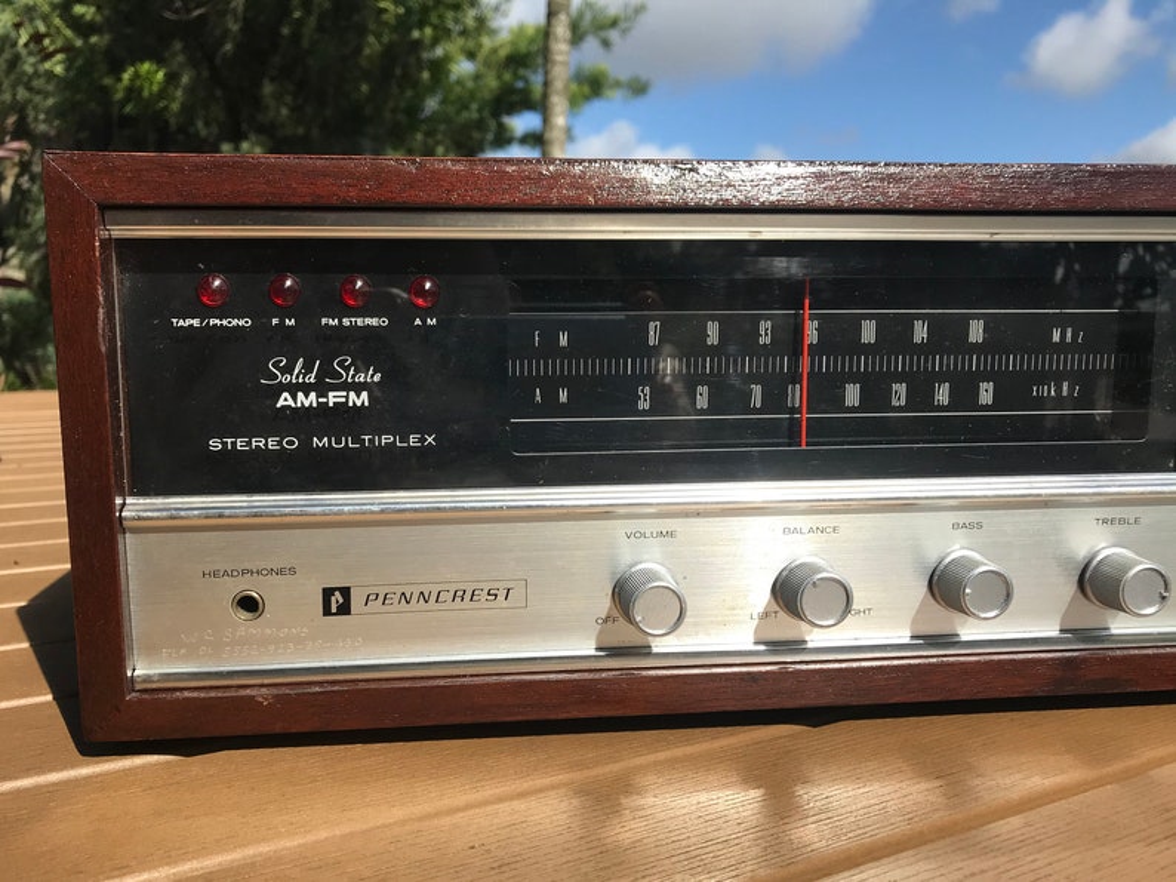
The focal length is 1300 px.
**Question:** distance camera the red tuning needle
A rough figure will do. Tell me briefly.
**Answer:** I'd estimate 12in.

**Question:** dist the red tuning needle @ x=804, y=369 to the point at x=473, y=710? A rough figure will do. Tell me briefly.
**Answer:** approx 4in

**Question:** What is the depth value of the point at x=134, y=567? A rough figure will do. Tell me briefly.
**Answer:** It's roughly 11in from the lens.

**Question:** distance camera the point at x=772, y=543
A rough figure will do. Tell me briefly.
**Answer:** It's 12in away.

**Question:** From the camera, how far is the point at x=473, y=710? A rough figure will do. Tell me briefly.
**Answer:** About 12in.

